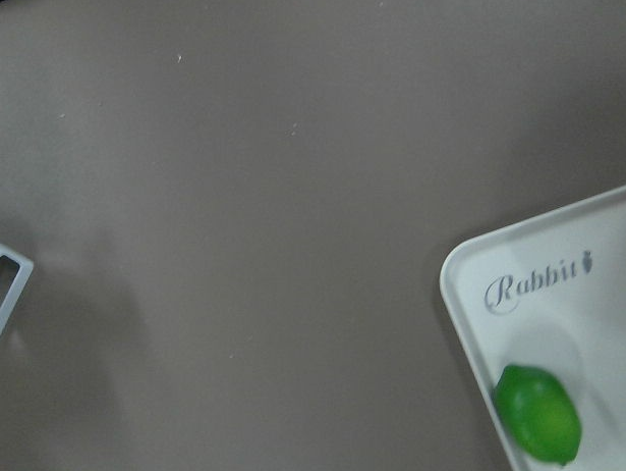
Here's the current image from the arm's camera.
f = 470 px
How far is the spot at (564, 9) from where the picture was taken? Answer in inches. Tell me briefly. About 15.0 in.
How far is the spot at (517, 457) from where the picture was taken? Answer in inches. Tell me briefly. About 13.6 in.
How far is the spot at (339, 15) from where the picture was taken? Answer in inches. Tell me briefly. About 15.9 in.
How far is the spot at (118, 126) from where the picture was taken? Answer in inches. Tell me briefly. About 16.5 in.
